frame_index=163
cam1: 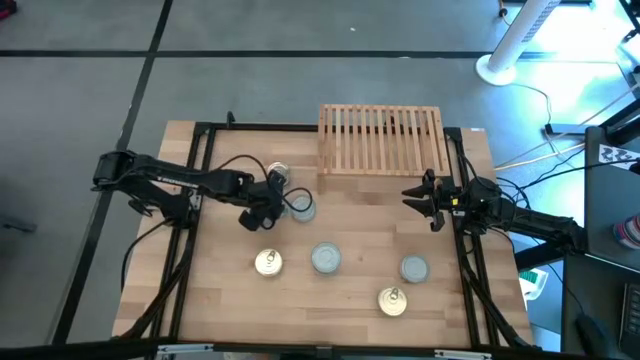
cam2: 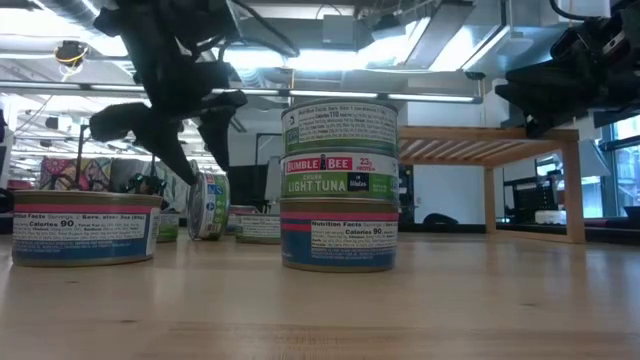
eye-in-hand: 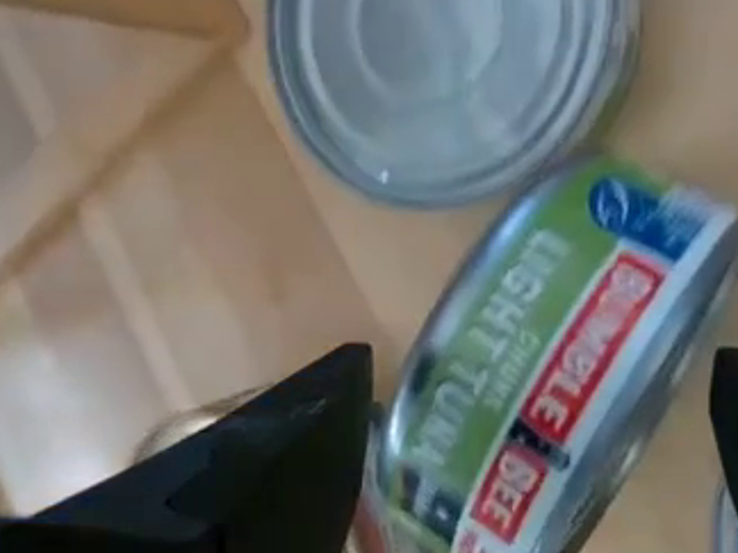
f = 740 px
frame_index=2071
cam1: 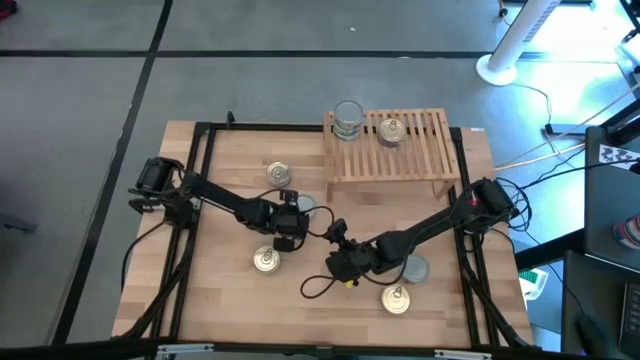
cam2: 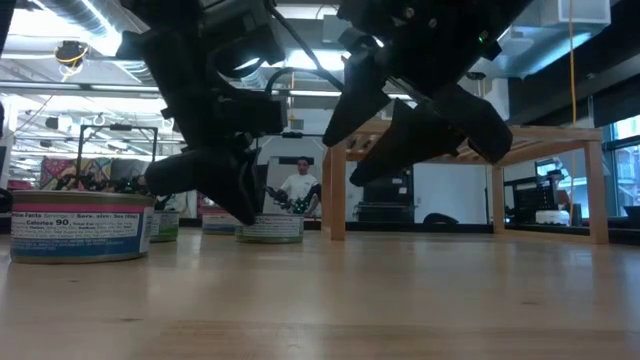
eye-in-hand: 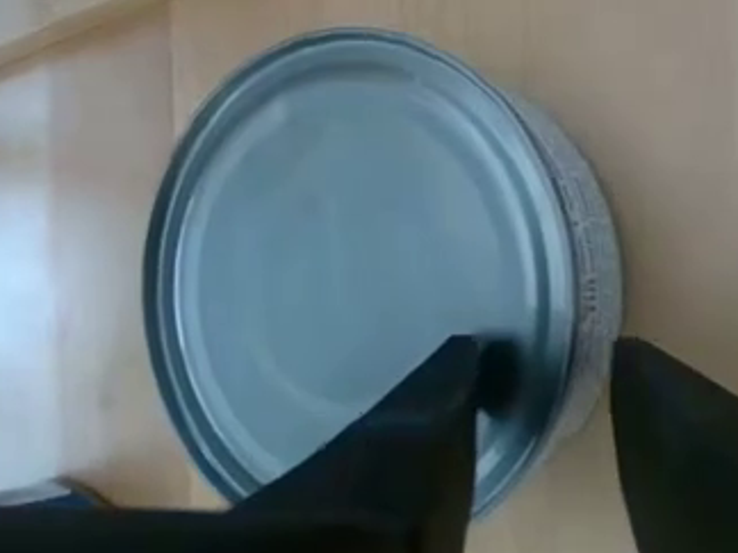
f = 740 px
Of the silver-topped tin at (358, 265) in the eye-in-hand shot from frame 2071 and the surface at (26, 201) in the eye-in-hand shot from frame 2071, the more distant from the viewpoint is the surface at (26, 201) in the eye-in-hand shot from frame 2071.
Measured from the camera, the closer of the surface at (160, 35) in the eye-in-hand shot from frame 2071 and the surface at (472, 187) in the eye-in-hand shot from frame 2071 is the surface at (472, 187) in the eye-in-hand shot from frame 2071.
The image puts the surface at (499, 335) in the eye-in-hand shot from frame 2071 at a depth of ten centimetres.
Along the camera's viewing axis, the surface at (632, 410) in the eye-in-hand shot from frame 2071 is nine centimetres out.
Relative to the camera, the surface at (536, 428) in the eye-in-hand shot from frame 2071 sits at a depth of ten centimetres.
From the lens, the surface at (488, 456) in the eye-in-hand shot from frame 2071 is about ten centimetres away.
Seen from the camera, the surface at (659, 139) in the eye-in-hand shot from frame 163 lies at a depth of sixteen centimetres.
